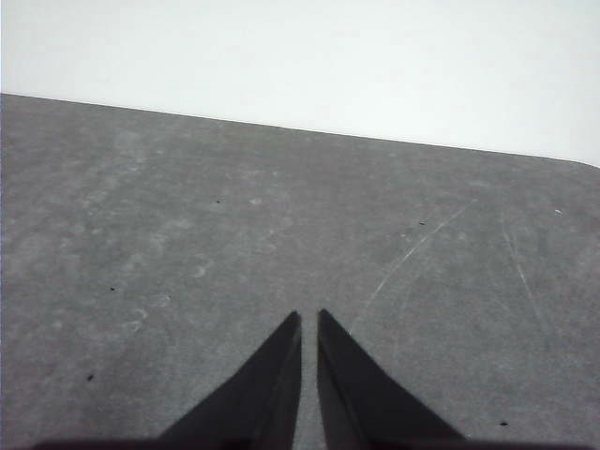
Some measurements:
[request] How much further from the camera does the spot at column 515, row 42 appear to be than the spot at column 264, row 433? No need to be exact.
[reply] The depth gap between the spot at column 264, row 433 and the farther spot at column 515, row 42 is 54 cm.
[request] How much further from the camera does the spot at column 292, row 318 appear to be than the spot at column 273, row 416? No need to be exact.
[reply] The depth gap between the spot at column 273, row 416 and the farther spot at column 292, row 318 is 4 cm.
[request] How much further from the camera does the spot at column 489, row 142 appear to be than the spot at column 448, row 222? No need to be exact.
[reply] The depth gap between the spot at column 448, row 222 and the farther spot at column 489, row 142 is 21 cm.
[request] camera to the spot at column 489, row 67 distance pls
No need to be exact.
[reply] The depth of the spot at column 489, row 67 is 64 cm.
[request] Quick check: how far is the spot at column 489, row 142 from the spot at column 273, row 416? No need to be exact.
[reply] Going straight from the spot at column 489, row 142 to the spot at column 273, row 416 covers 71 cm.
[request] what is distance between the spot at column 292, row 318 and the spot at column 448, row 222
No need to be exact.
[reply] The distance separating the spot at column 292, row 318 and the spot at column 448, row 222 is roughly 40 cm.
